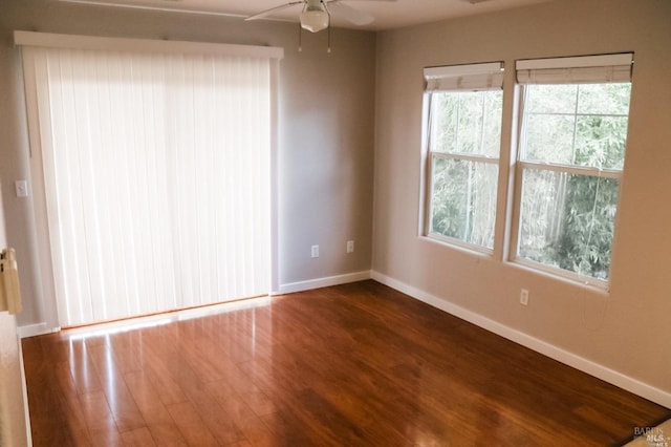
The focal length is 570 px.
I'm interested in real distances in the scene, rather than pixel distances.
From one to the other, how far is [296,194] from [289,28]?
1427mm

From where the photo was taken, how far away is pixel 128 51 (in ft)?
13.8

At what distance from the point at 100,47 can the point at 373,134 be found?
252 cm

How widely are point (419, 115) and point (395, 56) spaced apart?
0.63 metres

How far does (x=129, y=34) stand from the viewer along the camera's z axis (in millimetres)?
4230

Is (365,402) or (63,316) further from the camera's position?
(63,316)

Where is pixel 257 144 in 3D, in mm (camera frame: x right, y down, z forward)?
(-665, -674, 4871)

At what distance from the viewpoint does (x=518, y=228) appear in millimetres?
4230

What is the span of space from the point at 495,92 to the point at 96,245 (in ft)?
10.6

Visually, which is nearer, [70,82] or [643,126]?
[643,126]

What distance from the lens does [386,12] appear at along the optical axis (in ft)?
13.9

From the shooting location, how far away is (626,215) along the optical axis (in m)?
3.46

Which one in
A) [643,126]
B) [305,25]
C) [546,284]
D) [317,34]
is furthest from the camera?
[317,34]

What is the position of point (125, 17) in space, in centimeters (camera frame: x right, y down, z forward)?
(-154, -151, 420)

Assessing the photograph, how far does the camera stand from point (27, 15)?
3912 mm

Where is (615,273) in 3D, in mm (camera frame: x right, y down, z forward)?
(1740, 309, 3551)

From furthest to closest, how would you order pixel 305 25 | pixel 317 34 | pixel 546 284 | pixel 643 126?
pixel 317 34 → pixel 546 284 → pixel 643 126 → pixel 305 25

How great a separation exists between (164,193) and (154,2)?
1416 mm

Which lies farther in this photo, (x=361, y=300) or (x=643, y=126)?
(x=361, y=300)

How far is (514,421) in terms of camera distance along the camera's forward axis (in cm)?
320

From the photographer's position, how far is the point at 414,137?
5.02 m

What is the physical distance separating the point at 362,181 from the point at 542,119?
1968 mm

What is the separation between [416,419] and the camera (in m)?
3.21
